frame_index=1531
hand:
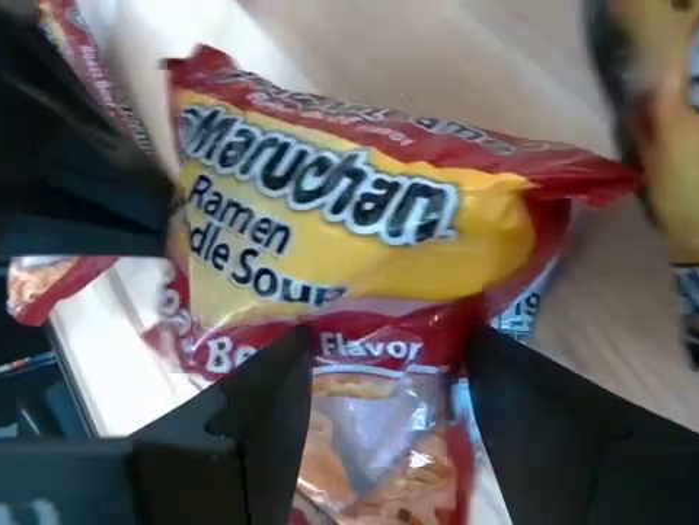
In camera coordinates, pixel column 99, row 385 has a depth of 36.1 cm.
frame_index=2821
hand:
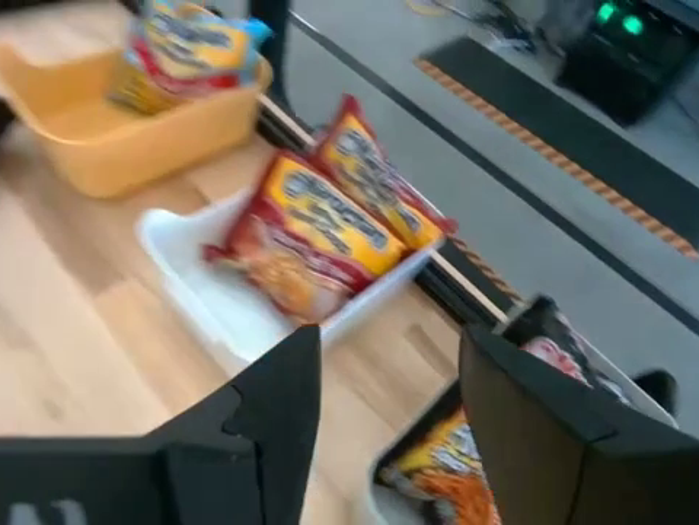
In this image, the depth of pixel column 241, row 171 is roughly 46.9 cm.
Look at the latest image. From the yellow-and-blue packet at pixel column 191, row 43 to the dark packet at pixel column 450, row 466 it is 40.6 cm.
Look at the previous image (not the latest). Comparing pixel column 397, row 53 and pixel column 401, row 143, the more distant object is pixel column 397, row 53.
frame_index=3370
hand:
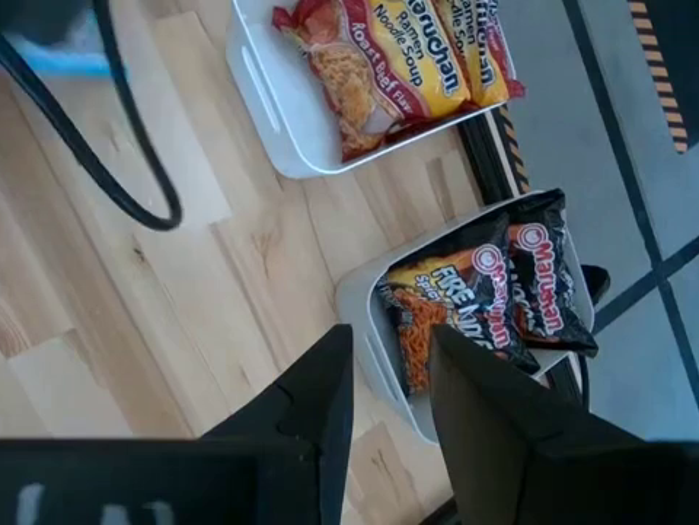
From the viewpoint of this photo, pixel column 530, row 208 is 38.4 cm away.
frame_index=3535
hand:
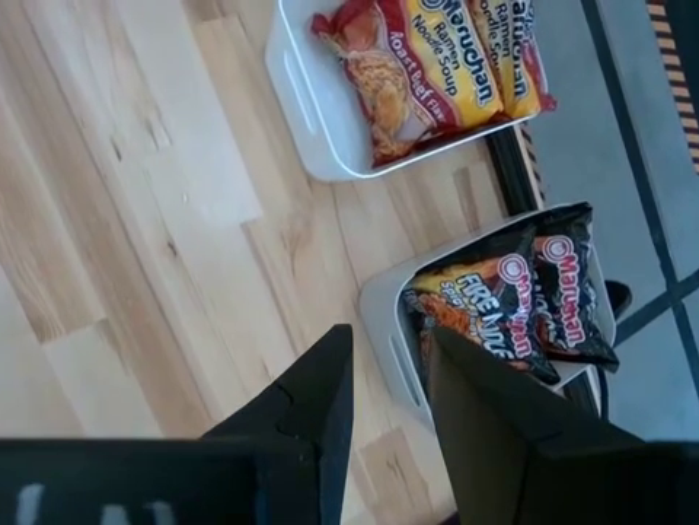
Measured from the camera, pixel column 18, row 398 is 30.9 cm away.
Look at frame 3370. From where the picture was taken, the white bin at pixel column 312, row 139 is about 38.3 cm away.
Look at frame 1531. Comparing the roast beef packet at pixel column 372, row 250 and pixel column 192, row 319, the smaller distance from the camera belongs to the roast beef packet at pixel column 372, row 250.
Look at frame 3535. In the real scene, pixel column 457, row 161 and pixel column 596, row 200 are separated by 130.9 cm, point to point.
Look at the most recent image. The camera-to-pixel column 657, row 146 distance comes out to 165.9 cm.
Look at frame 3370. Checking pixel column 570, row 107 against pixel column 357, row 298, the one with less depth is pixel column 357, row 298.
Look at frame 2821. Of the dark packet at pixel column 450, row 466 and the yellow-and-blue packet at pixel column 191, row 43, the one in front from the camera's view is the dark packet.
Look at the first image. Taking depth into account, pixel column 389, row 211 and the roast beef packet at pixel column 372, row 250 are 0.8 cm apart.
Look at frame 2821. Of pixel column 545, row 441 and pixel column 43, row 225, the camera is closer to pixel column 545, row 441.
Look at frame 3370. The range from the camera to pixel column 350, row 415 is 9.1 cm.
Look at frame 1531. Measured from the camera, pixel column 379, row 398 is 10.0 cm away.
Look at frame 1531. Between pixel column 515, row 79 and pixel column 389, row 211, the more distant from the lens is pixel column 515, row 79.
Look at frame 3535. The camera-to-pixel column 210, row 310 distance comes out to 35.7 cm.
